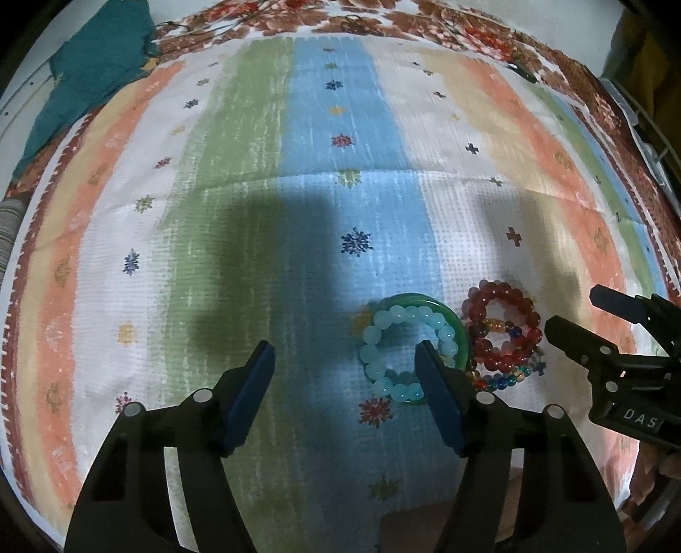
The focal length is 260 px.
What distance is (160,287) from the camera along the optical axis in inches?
6.33

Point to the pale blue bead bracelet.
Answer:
[398,353]

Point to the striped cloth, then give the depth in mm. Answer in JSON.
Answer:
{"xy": [256, 213], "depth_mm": 188}

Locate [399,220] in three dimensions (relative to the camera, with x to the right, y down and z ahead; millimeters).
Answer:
(42, -46, 194)

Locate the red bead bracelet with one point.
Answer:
(505,328)

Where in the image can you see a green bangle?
(447, 317)

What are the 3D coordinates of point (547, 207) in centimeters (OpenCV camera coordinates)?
(22.2, -8.0, 21.5)

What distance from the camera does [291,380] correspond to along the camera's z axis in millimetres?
151

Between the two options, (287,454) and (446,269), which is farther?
(446,269)

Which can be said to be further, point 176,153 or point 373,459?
point 176,153

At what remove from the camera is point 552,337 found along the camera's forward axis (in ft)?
0.386

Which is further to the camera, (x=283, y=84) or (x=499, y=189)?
(x=283, y=84)

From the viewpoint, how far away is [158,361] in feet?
0.469

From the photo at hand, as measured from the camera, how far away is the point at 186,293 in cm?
16.1

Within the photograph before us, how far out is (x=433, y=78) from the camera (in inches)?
11.38

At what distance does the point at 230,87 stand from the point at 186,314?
29.6cm

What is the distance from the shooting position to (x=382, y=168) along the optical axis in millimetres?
211

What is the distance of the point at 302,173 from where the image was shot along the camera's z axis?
8.06 inches

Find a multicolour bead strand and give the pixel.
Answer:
(505, 379)

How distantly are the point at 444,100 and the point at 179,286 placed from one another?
1.188 ft

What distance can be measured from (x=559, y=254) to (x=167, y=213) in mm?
369

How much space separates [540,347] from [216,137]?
1.187ft
